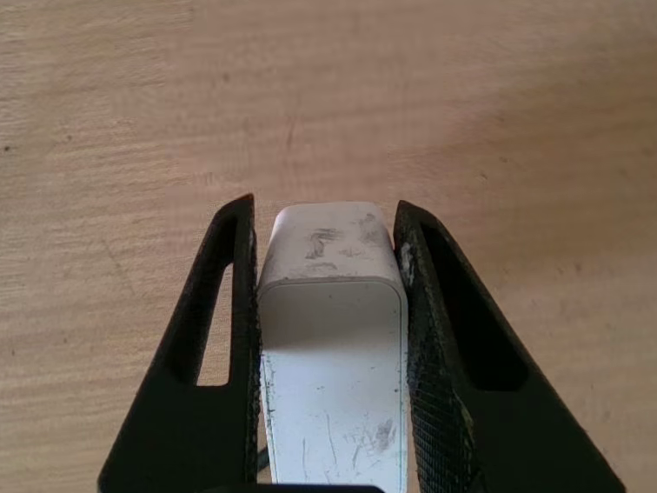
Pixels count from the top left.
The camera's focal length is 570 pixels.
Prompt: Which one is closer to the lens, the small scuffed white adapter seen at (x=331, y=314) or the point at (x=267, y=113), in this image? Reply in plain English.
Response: The small scuffed white adapter seen at (x=331, y=314), it seems.

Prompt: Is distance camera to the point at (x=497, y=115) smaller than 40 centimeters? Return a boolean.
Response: true

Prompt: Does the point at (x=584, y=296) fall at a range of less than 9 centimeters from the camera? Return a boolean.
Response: false

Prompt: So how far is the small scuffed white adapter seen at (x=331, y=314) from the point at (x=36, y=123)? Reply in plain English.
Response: About 12.8 centimeters.

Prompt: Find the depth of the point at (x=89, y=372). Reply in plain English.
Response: Somewhere near 19.1 centimeters.

